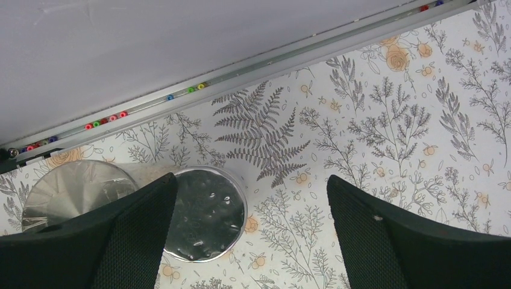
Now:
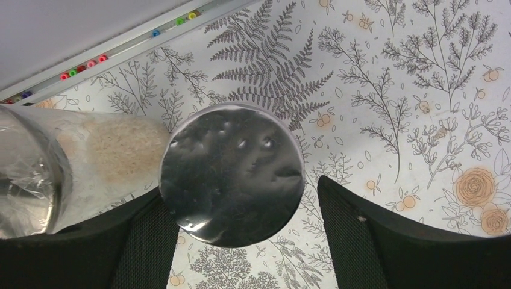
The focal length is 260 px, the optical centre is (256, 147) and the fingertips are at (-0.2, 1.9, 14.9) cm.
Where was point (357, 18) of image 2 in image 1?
[328, 102]
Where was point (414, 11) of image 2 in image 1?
[371, 100]
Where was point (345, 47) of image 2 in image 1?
[320, 123]
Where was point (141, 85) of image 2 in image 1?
[157, 141]
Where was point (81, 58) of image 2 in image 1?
[106, 112]
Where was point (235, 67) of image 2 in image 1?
[234, 132]
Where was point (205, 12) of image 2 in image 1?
[212, 84]
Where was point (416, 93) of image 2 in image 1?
[373, 160]
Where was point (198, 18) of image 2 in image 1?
[206, 89]
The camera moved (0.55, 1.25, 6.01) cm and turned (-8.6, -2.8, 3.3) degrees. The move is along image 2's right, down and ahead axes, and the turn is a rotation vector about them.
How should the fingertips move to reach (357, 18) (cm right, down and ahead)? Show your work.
Match in image 1: (328, 102)
Lens distortion: small
Corrected for the turn = (328, 102) rotated by (8.6, 2.8, -3.3) degrees = (341, 55)
Parallax in y = 55 - 18 = 37 px
Pixels from centre = 55 - 147 = -92 px
Depth = (focal length × move down - pixels from centre × move ahead) / parallax = (260 × 1.25 - (-92) × 6.01) / 37 = (325 - (-552.92)) / 37 = 877.92 / 37 = 23.7 cm
Right of the camera = (x - centre x) × depth / focal length = (357 - 256) × 23.7 / 260 = 9.2 cm
Down from the camera = (y - centre y) × depth / focal length = (18 - 147) × 23.7 / 260 = -11.8 cm
Offset = (right, down, depth) - fingertips = (9.2, -11.8, 23.7) - (-0.2, 1.9, 14.9) = (9.4, -13.7, 8.8) cm
If I closed now, would that point be between the fingertips? no
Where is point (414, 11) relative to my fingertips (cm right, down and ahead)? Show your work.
Match in image 1: (371, 100)
Lens distortion: small
Corrected for the turn = (371, 100) rotated by (8.6, 2.8, -3.3) degrees = (388, 49)
Parallax in y = 49 - 11 = 38 px
Pixels from centre = 49 - 147 = -98 px
Depth = (focal length × move down - pixels from centre × move ahead) / parallax = (260 × 1.25 - (-98) × 6.01) / 38 = (325 - (-588.98)) / 38 = 913.98 / 38 = 24.1 cm
Right of the camera ≈ 14.9 cm
Down from the camera ≈ -12.8 cm
Offset = (right, down, depth) - fingertips = (14.9, -12.8, 24.1) - (-0.2, 1.9, 14.9) = (15.1, -14.7, 9.2) cm
If I closed now, would that point be between the fingertips? no
